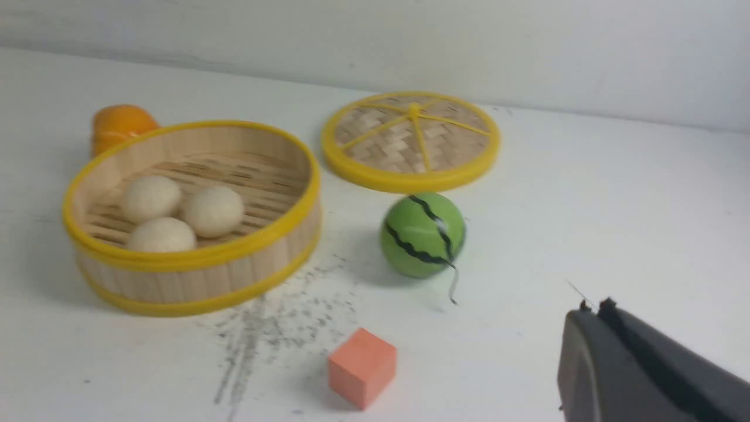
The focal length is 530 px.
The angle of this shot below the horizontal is 37 deg.
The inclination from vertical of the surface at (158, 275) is 0 deg.
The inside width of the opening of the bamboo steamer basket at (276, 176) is 0.21 metres.
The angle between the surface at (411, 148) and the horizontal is 13 deg.
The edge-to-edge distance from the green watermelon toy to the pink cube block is 0.08 metres.
